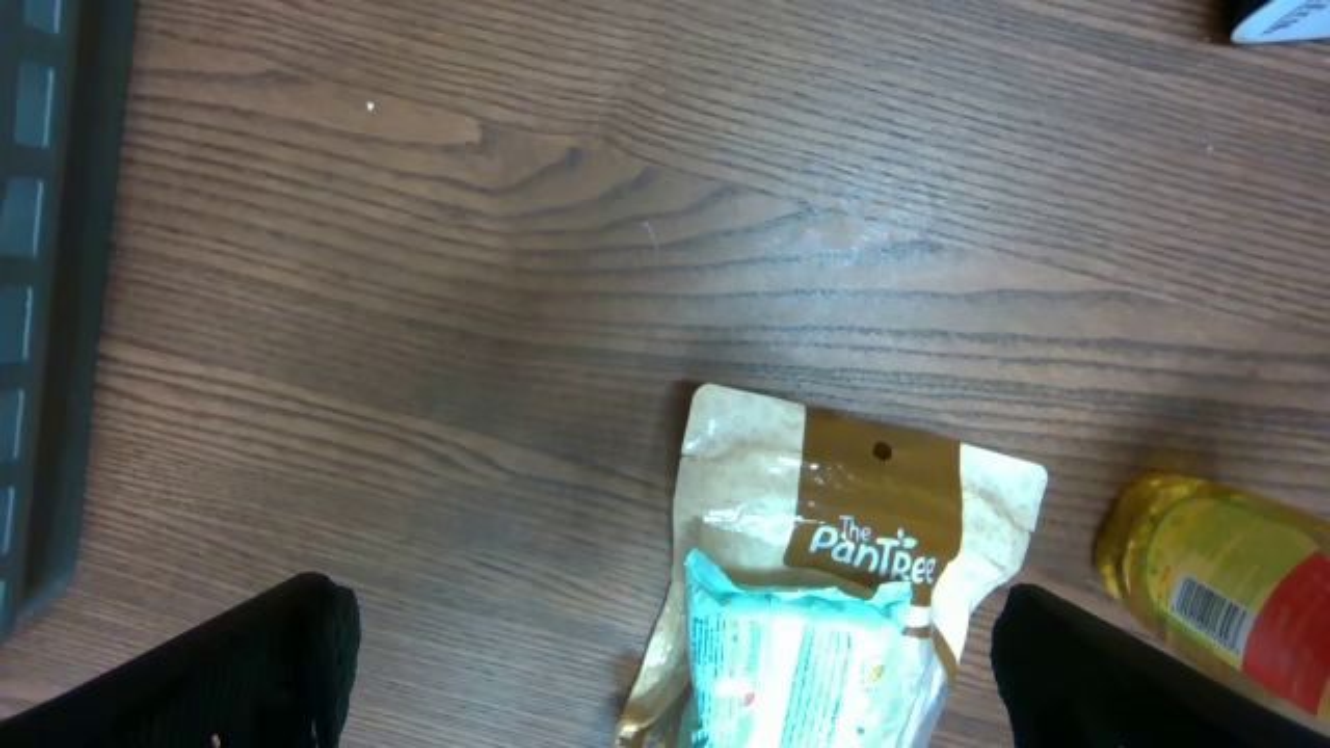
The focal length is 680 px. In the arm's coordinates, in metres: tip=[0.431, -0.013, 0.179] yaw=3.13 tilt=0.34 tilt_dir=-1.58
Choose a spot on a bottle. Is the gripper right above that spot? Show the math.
Bottle: pixel (1212, 562)
Spot straight below the gripper: (666, 404)
Offset right in the image ≈ 0.187 m
Offset up in the image ≈ -0.044 m
Image right, in the arm's axes = (cos(yaw), sin(yaw)) = (cos(3.13), sin(3.13)) = (-1.000, 0.012)
Image up, in the arm's axes = (-sin(yaw), cos(yaw)) = (-0.012, -1.000)
Move = offset right × image right + offset up × image up = 0.187 × (-1.000, 0.012) + (-0.044) × (-0.012, -1.000) = (-0.186, 0.046) m
New position = tip + move = (0.431, -0.013) + (-0.186, 0.046) = (0.245, 0.033) m
Distance to move = √((-0.186)² + 0.046²) = 0.192 m
Lined up (within 0.02 m)? 0.192 ≥ 0.02, so no
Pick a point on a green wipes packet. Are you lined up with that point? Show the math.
Green wipes packet: pixel (796, 651)
Spot straight below the gripper: (666, 404)
Offset right in the image ≈ 0.045 m
Offset up in the image ≈ -0.075 m
Image right, in the arm's axes = (cos(yaw), sin(yaw)) = (cos(3.13), sin(3.13)) = (-1.000, 0.012)
Image up, in the arm's axes = (-sin(yaw), cos(yaw)) = (-0.012, -1.000)
Move = offset right × image right + offset up × image up = 0.045 × (-1.000, 0.012) + (-0.075) × (-0.012, -1.000) = (-0.044, 0.076) m
New position = tip + move = (0.431, -0.013) + (-0.044, 0.076) = (0.387, 0.063) m
Distance to move = √((-0.044)² + 0.076²) = 0.088 m
Lined up (within 0.02 m)? 0.088 ≥ 0.02, so no
